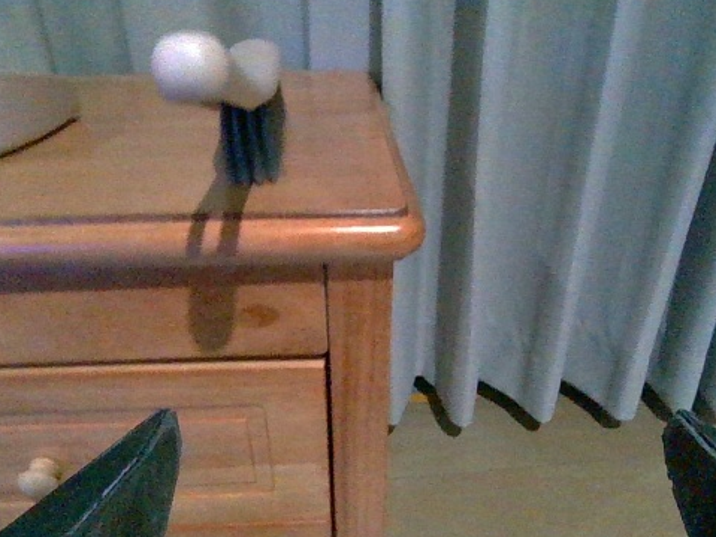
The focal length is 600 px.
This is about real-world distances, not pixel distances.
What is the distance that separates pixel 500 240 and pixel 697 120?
0.267m

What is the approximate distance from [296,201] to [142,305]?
10.5 centimetres

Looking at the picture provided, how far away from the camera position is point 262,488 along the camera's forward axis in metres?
0.410

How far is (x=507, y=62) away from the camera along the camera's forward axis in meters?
0.649

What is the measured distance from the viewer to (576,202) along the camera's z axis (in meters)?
0.729

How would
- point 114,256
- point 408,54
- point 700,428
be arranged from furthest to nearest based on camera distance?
point 408,54
point 114,256
point 700,428

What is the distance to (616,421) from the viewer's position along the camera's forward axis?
3.341 ft

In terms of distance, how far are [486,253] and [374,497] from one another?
42.8 centimetres

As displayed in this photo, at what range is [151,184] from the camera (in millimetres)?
357

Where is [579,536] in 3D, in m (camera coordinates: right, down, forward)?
(0.304, 0.368, 0.791)

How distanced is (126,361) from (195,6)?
0.431 meters

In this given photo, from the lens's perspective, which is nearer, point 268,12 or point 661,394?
point 268,12

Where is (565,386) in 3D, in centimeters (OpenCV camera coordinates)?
(37.2, 21.2, 104.8)

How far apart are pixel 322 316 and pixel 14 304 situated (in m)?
0.170

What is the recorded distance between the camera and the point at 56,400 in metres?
0.365

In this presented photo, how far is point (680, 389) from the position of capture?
2.922 ft

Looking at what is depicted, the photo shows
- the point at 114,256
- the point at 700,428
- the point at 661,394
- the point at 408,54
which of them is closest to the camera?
the point at 700,428

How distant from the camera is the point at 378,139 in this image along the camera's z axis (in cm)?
44.1

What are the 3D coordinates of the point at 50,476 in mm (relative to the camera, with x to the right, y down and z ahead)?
(-202, 137, 385)

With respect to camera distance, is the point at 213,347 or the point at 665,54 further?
the point at 665,54

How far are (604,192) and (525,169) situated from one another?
10.6cm

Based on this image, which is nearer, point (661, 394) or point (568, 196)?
point (568, 196)

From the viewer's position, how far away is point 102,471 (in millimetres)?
81
